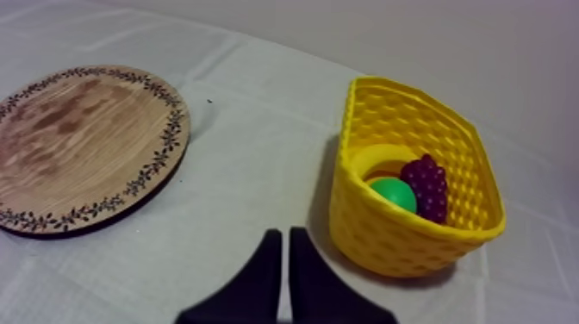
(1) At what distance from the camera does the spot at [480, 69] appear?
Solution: 556 mm, roughly.
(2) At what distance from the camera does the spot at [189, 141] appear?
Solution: 376 mm, roughly.
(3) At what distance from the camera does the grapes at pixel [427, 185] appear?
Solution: 356 mm, roughly.
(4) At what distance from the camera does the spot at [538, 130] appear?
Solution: 584 mm, roughly.
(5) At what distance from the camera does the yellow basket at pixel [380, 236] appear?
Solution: 264 mm, roughly.
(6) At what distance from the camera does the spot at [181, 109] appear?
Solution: 399 mm, roughly.
